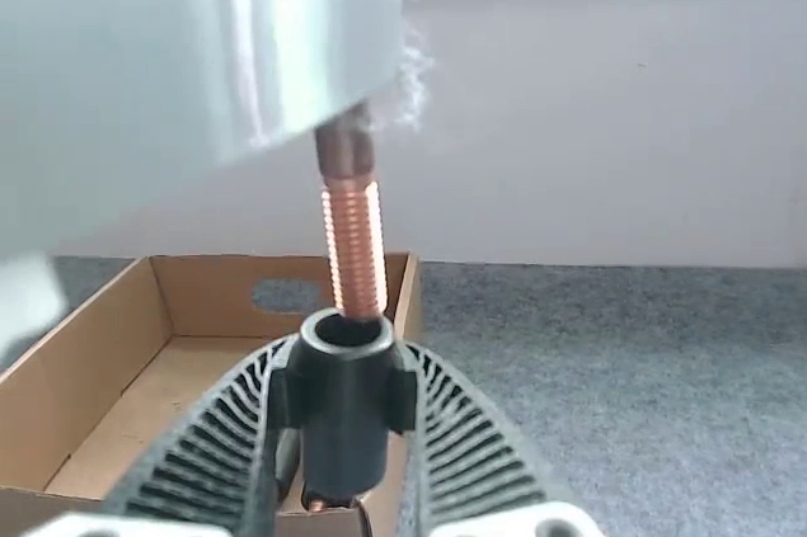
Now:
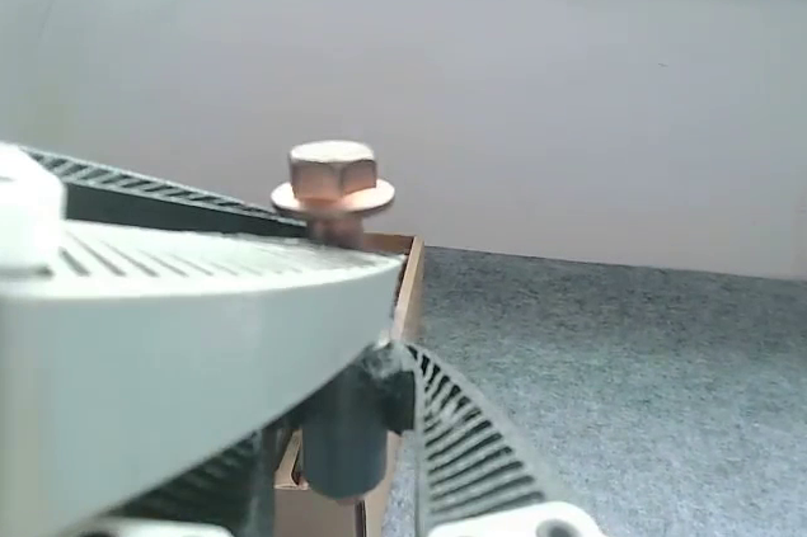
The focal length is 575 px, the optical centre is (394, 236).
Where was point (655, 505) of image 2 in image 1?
[666, 506]
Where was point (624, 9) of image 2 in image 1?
[599, 15]
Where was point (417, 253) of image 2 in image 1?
[413, 267]
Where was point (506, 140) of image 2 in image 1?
[494, 151]
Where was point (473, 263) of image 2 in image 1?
[472, 275]
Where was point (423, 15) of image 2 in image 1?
[403, 36]
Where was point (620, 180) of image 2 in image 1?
[611, 182]
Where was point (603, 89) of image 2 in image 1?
[585, 94]
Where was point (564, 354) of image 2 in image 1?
[568, 360]
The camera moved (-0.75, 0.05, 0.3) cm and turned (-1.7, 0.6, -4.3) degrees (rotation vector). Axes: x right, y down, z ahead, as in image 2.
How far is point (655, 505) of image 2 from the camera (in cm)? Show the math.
Same point in image 1: (666, 506)
Lens distortion: small
Without the rotation = (666, 506) rotated by (1.7, -0.6, 4.3) degrees = (635, 503)
Disparity in x = 635 − 655 = -20 px
Pixels from centre = 635 − 394 = 241 px
Depth = (focal length × move right − pixels from centre × move ahead) / disparity = (575 × (-0.75) − 241 × 0.3) / (-20) = (-431.25 − 72.3) / (-20) = -503.55 / (-20) = 25.2 cm
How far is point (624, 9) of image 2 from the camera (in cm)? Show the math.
Same point in image 1: (599, 15)
Lens distortion: small
Without the rotation = (599, 15) rotated by (1.7, -0.6, 4.3) degrees = (611, 12)
Disparity in x = 611 − 624 = -13 px
Pixels from centre = 611 − 394 = 217 px
Depth = (focal length × move right − pixels from centre × move ahead) / disparity = (575 × (-0.75) − 217 × 0.3) / (-13) = (-431.25 − 65.1) / (-13) = -496.35 / (-13) = 38.2 cm
